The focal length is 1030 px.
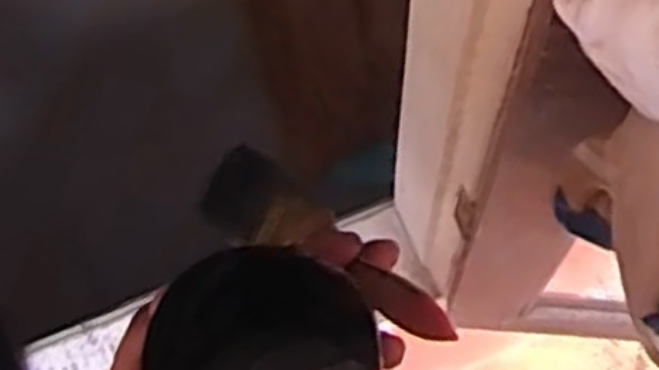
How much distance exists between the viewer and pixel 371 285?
0.460m

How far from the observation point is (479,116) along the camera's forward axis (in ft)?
2.022

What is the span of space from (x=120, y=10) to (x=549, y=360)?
2.684ft

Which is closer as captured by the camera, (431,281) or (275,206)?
(275,206)

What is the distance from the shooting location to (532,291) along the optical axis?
805 mm

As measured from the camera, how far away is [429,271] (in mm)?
907

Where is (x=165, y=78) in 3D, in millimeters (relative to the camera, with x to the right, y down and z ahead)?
(-246, -160, 1564)

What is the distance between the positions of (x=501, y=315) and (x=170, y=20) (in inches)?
35.90

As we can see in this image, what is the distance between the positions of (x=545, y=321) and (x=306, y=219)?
41.4cm

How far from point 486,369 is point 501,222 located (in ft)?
2.622

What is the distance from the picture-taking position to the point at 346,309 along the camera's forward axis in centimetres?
39.3

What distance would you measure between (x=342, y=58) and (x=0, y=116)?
53.7 centimetres

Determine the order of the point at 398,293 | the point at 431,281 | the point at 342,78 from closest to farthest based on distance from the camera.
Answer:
the point at 398,293, the point at 431,281, the point at 342,78

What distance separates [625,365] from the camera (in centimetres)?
139.7

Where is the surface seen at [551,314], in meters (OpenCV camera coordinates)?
(0.184, 0.108, 0.847)

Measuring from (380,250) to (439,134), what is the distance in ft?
0.634

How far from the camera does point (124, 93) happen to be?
1.545m

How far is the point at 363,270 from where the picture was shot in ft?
1.521

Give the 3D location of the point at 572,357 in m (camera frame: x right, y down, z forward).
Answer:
(0.335, 0.239, 1.402)

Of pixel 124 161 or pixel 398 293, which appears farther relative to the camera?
pixel 124 161

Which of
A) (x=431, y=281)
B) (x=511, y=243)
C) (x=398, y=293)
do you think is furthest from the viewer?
(x=431, y=281)

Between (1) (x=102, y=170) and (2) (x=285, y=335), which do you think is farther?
(1) (x=102, y=170)

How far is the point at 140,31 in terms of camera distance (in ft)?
5.153
